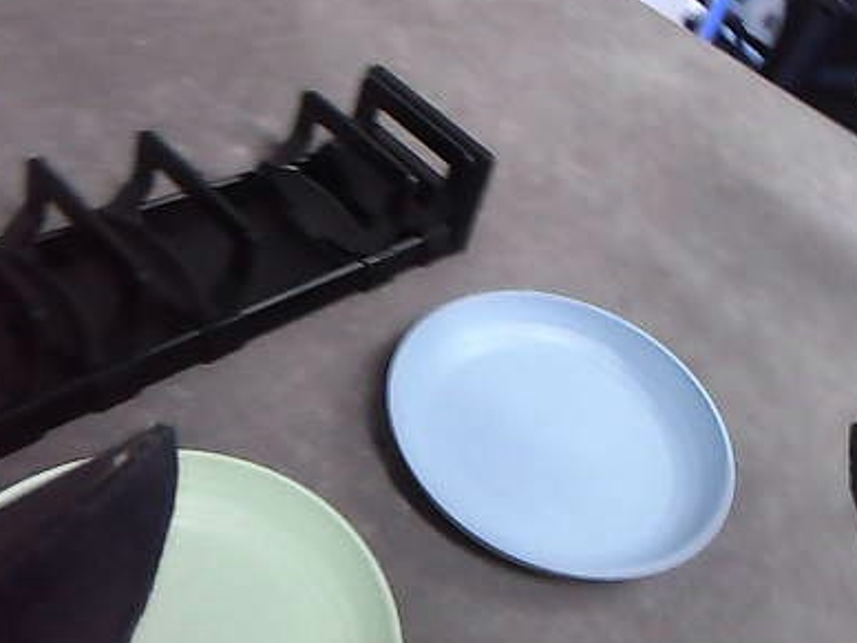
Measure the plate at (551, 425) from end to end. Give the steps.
Physical span: about 20.0 cm
Edges: (400, 347), (721, 525)
Apparent span = sqrt((721 - 400)^2 + (525 - 347)^2) = 367 px
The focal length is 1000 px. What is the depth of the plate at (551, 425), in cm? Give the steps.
Distance = focal length * physical span / apparent span = 1000 * 20.0 / 367 = 54.5 cm
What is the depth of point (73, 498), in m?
0.107
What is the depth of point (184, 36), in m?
0.777
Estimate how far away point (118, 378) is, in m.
0.499
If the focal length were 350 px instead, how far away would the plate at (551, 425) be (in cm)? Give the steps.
Distance = focal length * physical span / apparent span = 350 * 20.0 / 367 = 19.1 cm
